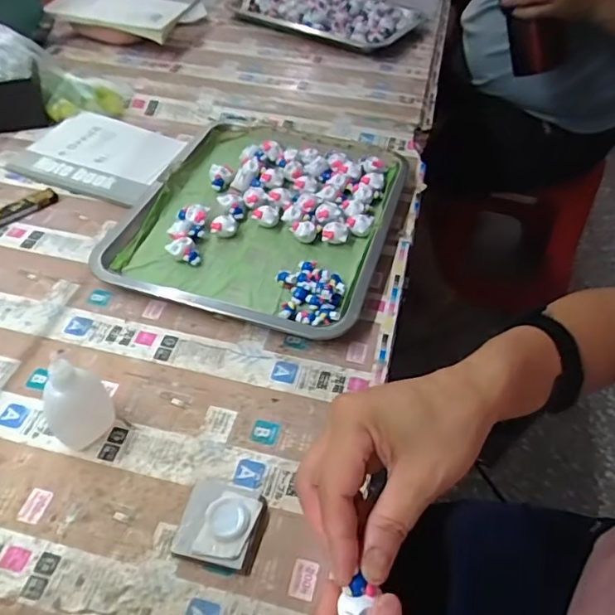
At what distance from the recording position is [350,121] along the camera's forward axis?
2.210 feet

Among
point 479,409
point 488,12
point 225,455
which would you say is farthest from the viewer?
point 488,12

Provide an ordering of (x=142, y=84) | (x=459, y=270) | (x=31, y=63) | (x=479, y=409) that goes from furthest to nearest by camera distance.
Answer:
(x=459, y=270), (x=142, y=84), (x=31, y=63), (x=479, y=409)

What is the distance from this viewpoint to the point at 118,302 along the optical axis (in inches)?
19.84

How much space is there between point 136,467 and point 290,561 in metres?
0.131

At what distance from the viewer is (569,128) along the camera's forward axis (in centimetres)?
91.0

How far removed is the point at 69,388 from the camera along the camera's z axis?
36.9 cm

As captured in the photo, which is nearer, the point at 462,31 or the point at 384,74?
the point at 384,74

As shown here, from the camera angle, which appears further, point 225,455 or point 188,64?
point 188,64

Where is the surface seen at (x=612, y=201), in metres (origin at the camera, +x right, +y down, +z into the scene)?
(0.900, -0.311, 1.597)

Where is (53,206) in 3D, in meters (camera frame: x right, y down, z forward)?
(-0.276, -0.109, 0.589)

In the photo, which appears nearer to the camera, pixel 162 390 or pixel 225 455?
pixel 225 455

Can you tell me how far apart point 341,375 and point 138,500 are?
183 millimetres

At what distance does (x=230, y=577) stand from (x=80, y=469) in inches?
5.30

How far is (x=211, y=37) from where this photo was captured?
80.1cm

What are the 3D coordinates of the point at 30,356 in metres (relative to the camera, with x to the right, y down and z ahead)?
(-0.235, 0.042, 0.459)

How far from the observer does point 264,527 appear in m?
0.367

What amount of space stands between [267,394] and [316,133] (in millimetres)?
359

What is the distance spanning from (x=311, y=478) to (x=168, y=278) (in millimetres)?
291

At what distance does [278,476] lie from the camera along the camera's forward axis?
1.285 ft

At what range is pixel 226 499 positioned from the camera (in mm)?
366

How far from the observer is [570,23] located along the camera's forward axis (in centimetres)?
69.3

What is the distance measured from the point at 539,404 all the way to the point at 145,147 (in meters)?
0.519
